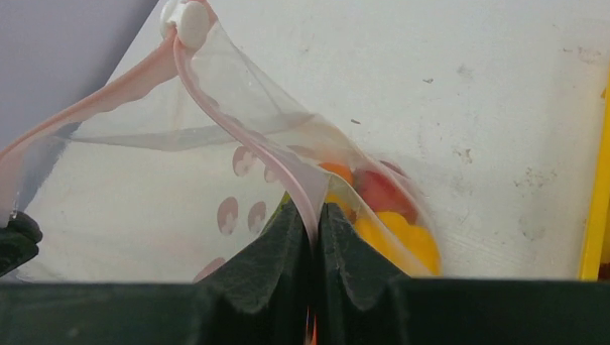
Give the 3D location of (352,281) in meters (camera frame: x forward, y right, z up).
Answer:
(0.078, 0.008, -0.019)

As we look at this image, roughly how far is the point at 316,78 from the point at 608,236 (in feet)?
1.119

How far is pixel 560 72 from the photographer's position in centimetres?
42.9

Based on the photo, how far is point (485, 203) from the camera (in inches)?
16.34

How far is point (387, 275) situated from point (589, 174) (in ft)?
1.293

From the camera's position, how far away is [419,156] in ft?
1.484

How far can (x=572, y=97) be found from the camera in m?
0.417

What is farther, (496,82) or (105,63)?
(105,63)

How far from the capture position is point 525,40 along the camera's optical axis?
45.2cm

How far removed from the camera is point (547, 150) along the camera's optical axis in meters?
0.410

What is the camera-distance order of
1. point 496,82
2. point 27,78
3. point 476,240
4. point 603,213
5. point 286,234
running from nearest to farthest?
point 286,234
point 603,213
point 476,240
point 496,82
point 27,78

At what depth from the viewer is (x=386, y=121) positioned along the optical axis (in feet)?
1.567

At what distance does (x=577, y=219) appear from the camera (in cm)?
38.3

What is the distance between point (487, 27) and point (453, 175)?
0.580 ft

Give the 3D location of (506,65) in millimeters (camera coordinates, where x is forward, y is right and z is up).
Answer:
(451, 214, 114)

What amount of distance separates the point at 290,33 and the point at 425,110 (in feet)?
0.697

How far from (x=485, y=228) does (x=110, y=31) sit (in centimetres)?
59.1

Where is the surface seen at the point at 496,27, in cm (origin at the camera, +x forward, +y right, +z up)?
(46.9, 21.2, 16.0)

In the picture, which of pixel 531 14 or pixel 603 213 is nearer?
pixel 603 213

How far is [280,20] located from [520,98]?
317 mm

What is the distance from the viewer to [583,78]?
0.419 m

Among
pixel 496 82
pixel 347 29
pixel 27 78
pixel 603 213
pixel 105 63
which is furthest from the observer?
pixel 105 63

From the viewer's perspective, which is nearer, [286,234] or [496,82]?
[286,234]
